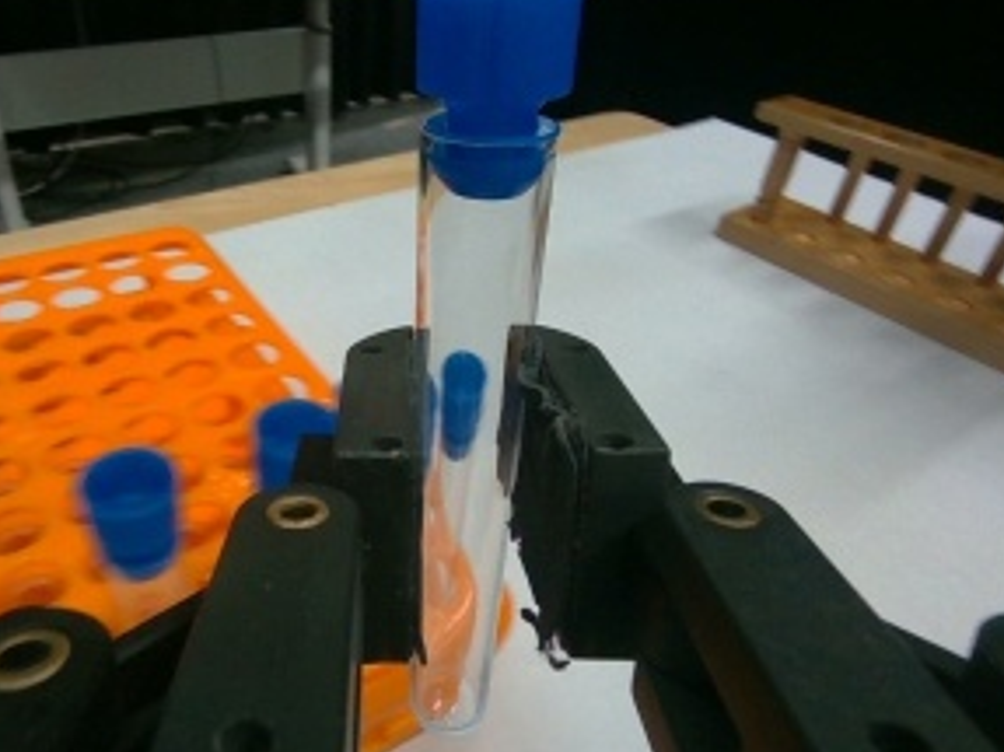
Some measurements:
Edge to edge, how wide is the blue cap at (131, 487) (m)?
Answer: 0.013 m.
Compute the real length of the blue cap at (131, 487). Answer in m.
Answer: 0.022 m.
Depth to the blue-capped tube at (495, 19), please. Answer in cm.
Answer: 6.4 cm.
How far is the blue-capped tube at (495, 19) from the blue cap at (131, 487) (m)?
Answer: 0.097 m.
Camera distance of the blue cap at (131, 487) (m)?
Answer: 0.128 m.
